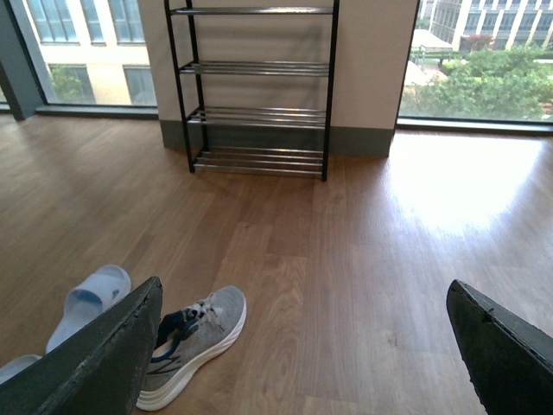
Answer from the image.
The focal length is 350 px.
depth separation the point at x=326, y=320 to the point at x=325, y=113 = 0.6 meters
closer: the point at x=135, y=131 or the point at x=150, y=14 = the point at x=150, y=14
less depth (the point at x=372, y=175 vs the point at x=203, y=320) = the point at x=203, y=320
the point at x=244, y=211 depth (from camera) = 1.1 meters
